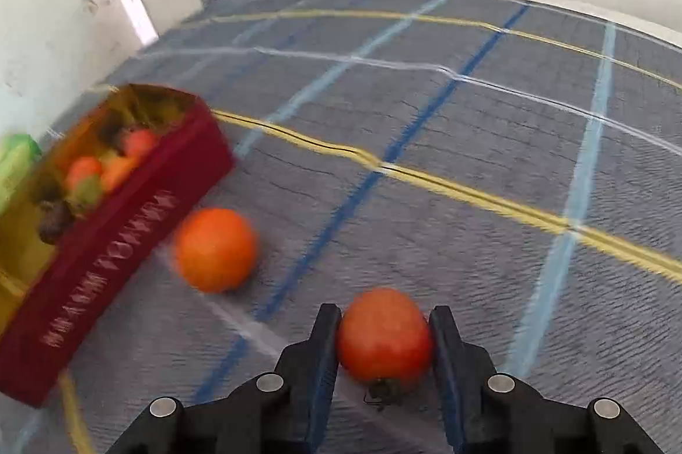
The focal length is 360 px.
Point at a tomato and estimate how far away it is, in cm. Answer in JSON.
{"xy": [384, 335], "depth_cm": 9.9}
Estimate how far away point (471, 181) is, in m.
0.182
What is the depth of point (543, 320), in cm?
13.1
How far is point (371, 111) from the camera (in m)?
0.235
